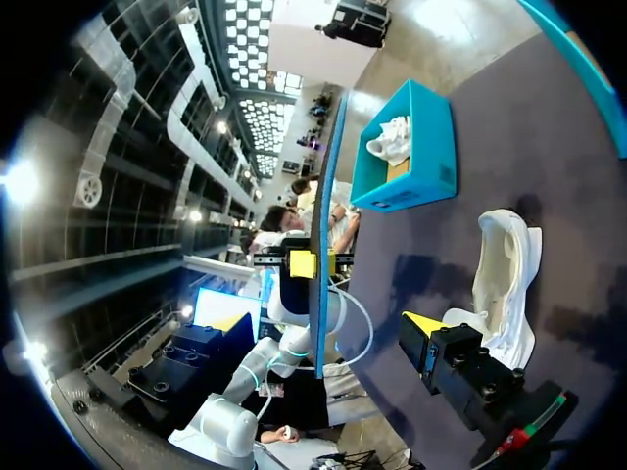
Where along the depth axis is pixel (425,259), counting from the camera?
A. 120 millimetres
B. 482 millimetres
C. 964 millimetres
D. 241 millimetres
B. 482 millimetres
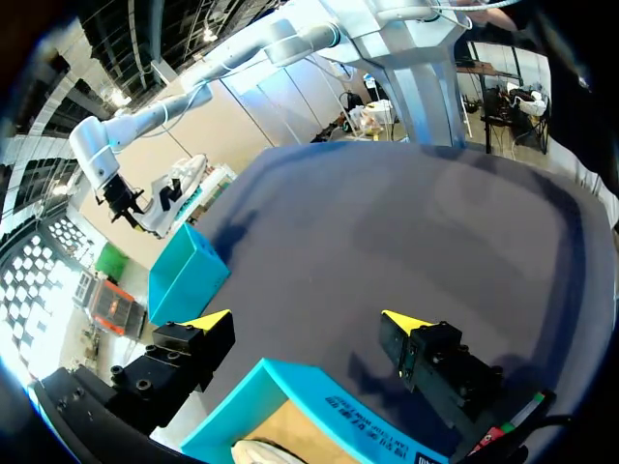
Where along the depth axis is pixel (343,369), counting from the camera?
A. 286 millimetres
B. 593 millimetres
A. 286 millimetres
